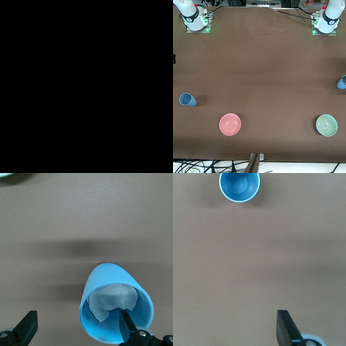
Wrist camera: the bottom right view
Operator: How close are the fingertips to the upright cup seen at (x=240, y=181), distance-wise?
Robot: Approx. 15.3 inches.
